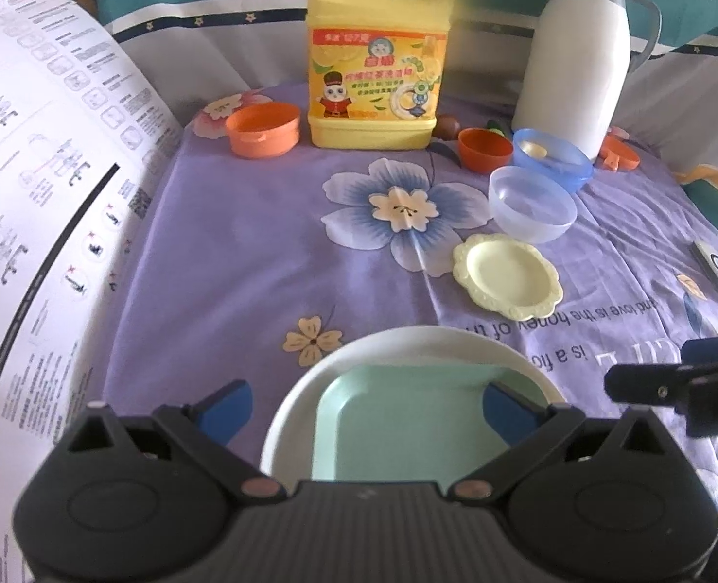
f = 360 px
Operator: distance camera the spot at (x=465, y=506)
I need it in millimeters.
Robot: 56 millimeters
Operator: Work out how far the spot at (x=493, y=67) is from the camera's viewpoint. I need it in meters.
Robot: 0.468 meters
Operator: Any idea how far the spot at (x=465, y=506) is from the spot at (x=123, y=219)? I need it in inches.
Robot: 16.5 inches
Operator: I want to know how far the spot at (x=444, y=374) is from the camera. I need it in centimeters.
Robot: 21.6 centimeters
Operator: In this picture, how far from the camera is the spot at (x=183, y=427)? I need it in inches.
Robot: 3.1 inches
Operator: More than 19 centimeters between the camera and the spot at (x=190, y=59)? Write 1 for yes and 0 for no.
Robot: 1
